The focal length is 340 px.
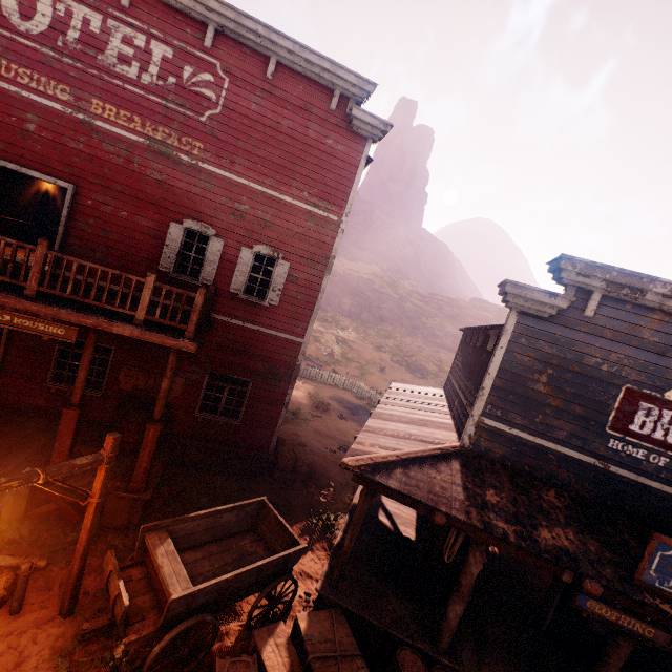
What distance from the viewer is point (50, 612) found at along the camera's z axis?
577cm

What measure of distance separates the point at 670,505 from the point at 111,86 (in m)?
16.0

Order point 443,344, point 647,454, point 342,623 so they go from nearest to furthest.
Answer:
point 342,623 → point 647,454 → point 443,344

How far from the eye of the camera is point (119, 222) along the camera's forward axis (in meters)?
9.16

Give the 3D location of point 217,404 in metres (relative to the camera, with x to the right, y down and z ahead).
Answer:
(-3.77, 2.19, 10.72)

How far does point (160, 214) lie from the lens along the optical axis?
30.8ft

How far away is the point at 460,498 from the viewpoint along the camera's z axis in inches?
243

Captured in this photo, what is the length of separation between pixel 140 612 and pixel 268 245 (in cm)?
870

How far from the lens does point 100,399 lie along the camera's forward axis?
9836mm

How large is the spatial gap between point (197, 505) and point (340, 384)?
19.4 meters

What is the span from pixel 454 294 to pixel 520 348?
224 ft

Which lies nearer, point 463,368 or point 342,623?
point 342,623

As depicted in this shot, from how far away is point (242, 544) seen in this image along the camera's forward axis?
7.27 metres

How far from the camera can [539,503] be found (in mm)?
6570

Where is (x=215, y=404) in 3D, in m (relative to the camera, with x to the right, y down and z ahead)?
(-3.83, 2.19, 10.70)

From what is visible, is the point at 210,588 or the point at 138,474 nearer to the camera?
the point at 210,588

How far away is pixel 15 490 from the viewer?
279 inches

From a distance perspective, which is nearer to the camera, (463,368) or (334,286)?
(463,368)

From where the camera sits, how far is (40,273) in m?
6.33

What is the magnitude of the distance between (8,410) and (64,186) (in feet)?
20.4

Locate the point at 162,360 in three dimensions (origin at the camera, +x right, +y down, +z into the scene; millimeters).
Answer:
(-5200, 738, 10055)

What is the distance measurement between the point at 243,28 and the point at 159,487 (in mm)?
12602

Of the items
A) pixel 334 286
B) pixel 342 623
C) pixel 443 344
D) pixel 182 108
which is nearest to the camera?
pixel 342 623
